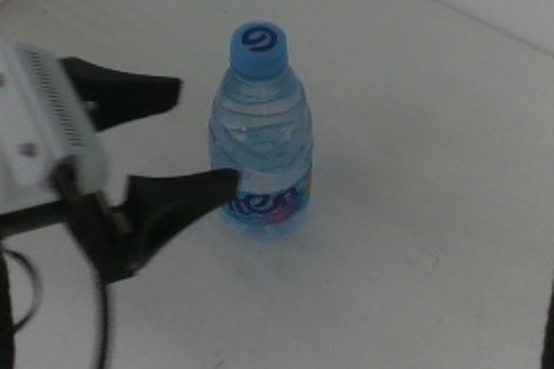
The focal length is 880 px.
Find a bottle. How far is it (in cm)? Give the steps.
Pixel: (260, 114)
Opposite edges: (209, 129), (311, 129)
Apparent size = 311 − 209 = 102 px
Real size ≈ 6.1 cm
Distance from the camera = focal length × real size ÷ apparent size = 880 × 6.1 ÷ 102 = 52.6 cm
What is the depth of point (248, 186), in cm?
53.7
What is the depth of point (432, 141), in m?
0.63
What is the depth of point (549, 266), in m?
0.56
